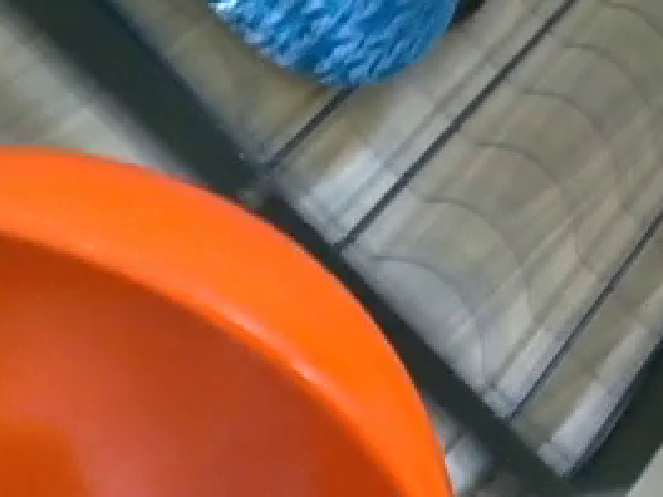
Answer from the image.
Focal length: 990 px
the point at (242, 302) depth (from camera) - 11.0 centimetres
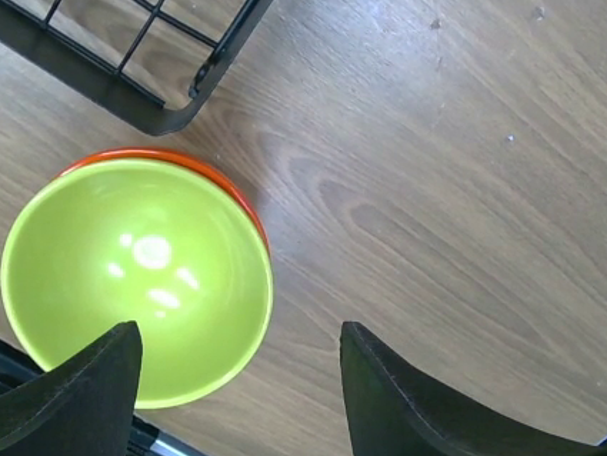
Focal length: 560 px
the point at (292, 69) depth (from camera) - 27.7 centimetres
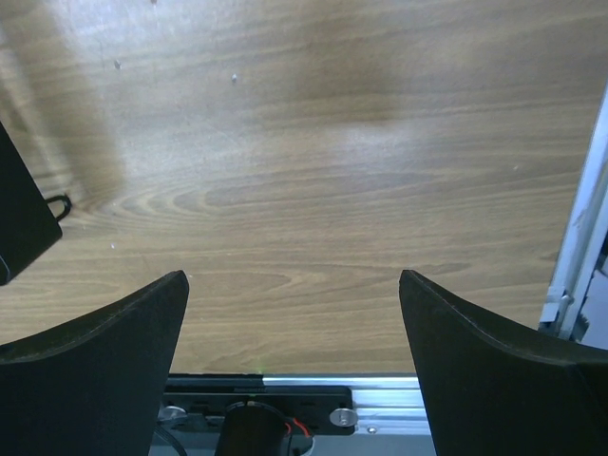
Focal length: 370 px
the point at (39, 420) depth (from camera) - 6.7 centimetres
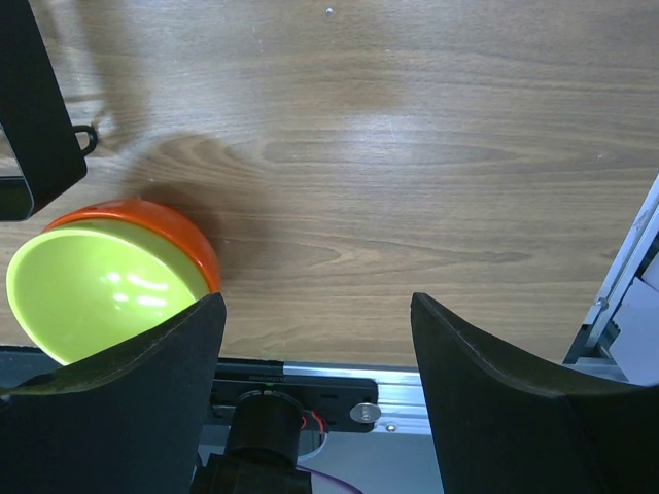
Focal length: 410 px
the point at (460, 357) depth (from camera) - 9.0 centimetres
